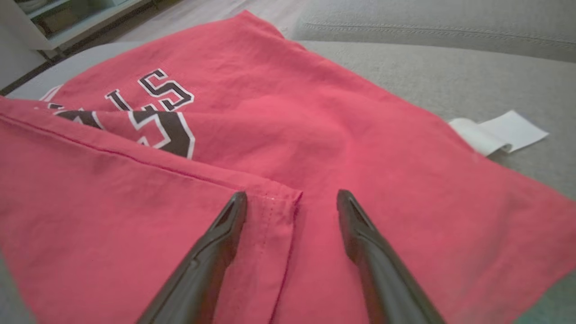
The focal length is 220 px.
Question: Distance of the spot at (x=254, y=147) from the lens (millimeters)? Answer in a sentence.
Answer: The spot at (x=254, y=147) sits 128 millimeters from the camera.

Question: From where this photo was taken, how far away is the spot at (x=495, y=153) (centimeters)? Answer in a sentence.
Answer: The spot at (x=495, y=153) sits 11.8 centimeters from the camera.

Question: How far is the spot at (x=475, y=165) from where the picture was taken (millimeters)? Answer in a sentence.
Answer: The distance from the camera to the spot at (x=475, y=165) is 106 millimeters.

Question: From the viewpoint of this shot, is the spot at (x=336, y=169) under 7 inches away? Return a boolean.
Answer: True

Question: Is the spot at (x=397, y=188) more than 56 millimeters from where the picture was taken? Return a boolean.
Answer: True

